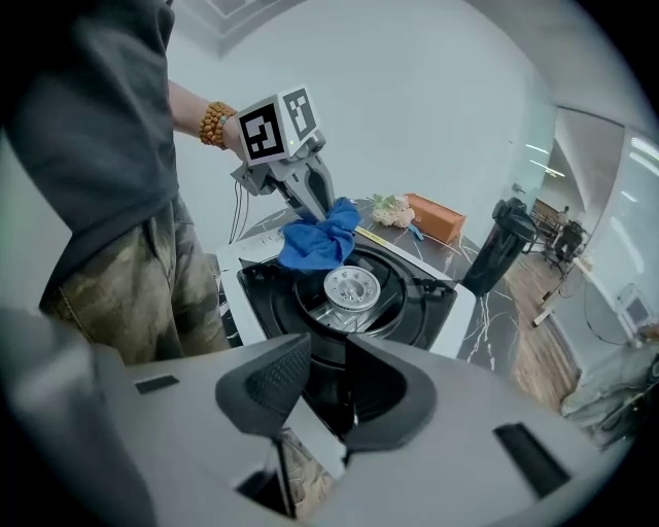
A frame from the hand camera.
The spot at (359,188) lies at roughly 77.6 centimetres from the camera.
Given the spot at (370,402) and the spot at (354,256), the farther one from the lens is the spot at (354,256).
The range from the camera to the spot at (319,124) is 16.6 centimetres.
